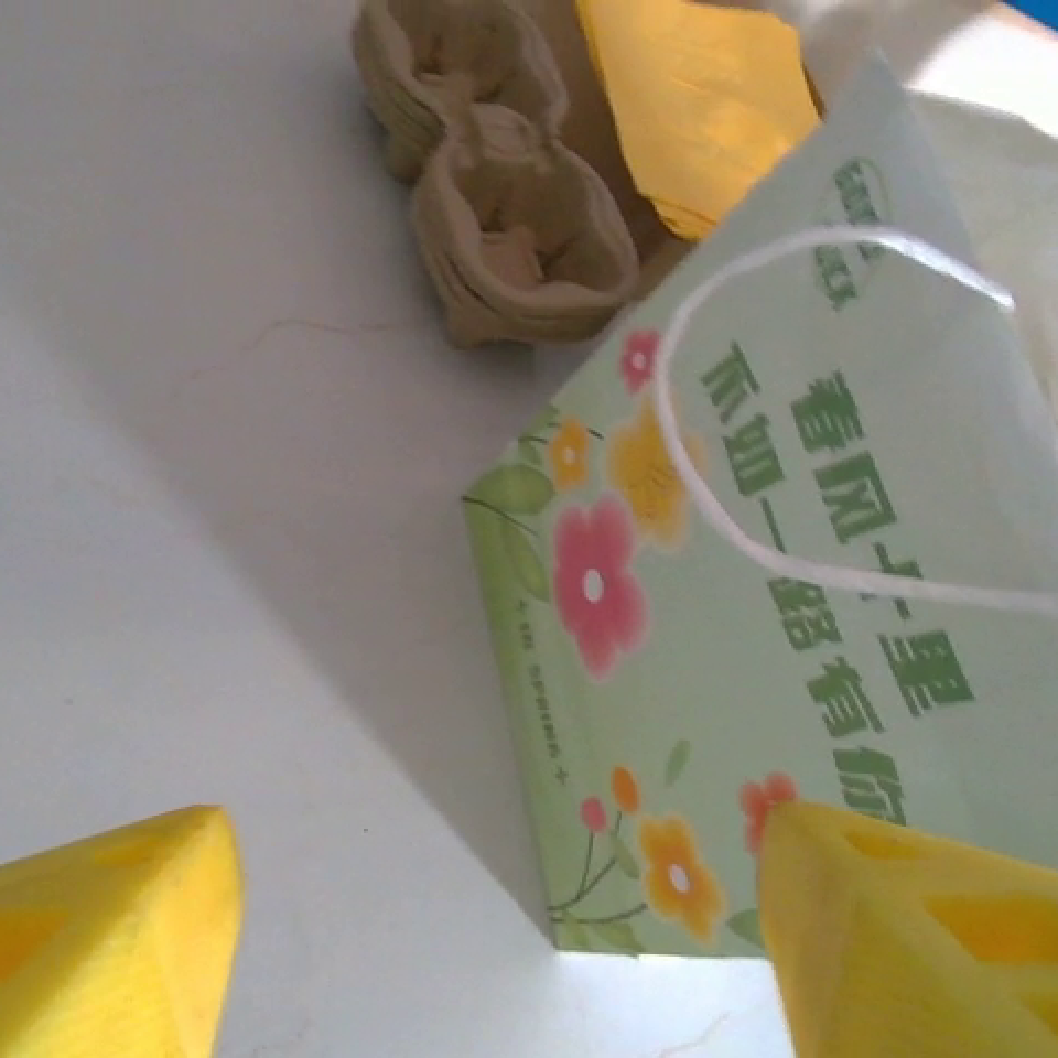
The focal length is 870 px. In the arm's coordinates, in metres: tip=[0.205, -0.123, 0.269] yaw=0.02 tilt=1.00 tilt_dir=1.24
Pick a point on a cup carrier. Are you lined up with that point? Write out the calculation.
Cup carrier: pixel (494, 186)
Where the gripper would land if lowered vertically: (157, 925)
Offset right in the image ≈ 0.104 m
Offset up in the image ≈ 0.340 m
Image right, in the arm's axes = (cos(yaw), sin(yaw)) = (cos(0.02), sin(0.02)) = (1.000, 0.020)
Image up, in the arm's axes = (-sin(yaw), cos(yaw)) = (-0.020, 1.000)
Move = offset right × image right + offset up × image up = 0.104 × (1.000, 0.020) + 0.340 × (-0.020, 1.000) = (0.097, 0.342) m
Target = tip + move = (0.205, -0.123) + (0.097, 0.342) = (0.302, 0.219) m
Length of the move = √(0.097² + 0.342²) = 0.355 m
Lined up (within 0.02 m)? 0.355 ≥ 0.02, so no
